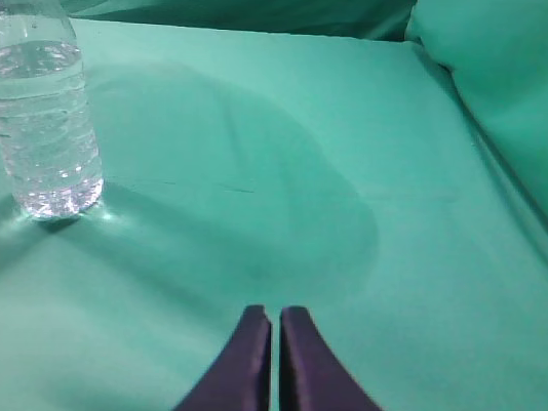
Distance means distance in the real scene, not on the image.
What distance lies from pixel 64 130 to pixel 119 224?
74mm

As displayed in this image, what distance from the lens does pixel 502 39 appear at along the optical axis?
422 mm

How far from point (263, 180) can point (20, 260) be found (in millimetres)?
177

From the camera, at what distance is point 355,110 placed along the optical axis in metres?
0.492

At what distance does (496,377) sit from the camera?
0.888 feet

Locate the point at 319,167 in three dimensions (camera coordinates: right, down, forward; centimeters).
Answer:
(3.8, -3.1, 41.4)

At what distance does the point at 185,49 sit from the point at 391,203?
33.6cm

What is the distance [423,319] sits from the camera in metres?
0.299

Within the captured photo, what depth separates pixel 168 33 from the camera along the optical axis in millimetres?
625

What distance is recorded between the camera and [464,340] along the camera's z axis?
28.8cm

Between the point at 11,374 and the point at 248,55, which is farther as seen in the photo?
the point at 248,55

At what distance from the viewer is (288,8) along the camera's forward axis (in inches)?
26.45

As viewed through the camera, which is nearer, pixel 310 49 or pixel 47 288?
pixel 47 288

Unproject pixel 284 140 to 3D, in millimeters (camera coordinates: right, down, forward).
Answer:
(10, -57, 443)

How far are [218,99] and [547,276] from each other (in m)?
0.322

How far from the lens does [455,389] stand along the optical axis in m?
0.264

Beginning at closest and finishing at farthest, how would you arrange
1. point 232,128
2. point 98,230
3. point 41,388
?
point 41,388, point 98,230, point 232,128

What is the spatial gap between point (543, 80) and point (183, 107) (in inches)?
12.05

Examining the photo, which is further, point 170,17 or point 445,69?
point 170,17

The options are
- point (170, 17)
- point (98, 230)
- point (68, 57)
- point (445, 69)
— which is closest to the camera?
point (68, 57)

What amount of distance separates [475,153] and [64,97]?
0.332 meters

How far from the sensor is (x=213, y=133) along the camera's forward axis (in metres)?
0.446

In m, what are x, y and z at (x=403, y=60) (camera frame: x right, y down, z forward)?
(0.153, -0.171, 0.593)
